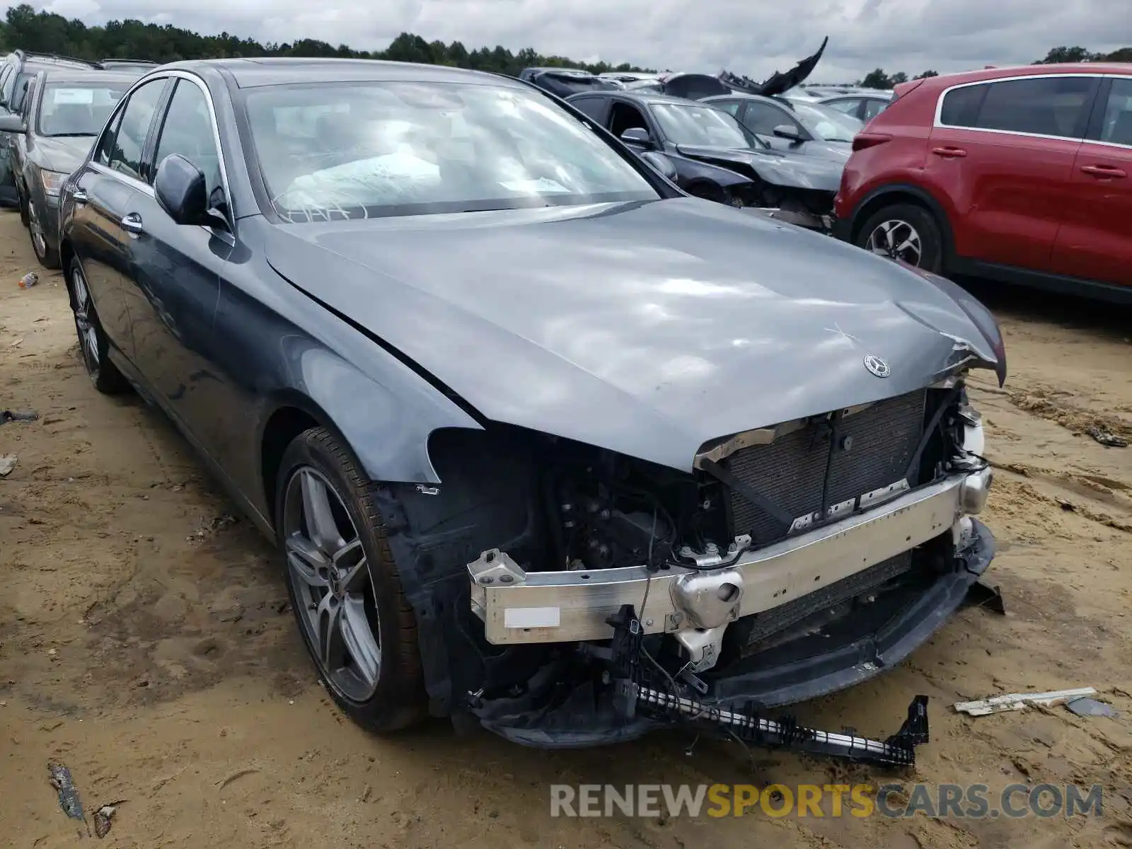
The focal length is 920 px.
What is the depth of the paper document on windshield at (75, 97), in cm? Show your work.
Edge pixels: (53, 96), (93, 96)
Actual size ≈ 36.9 cm
Apparent size = 93 − 53 = 40 px
Distance from the camera = focal length × actual size / apparent size = 920 × 36.9 / 40 = 848.7 cm
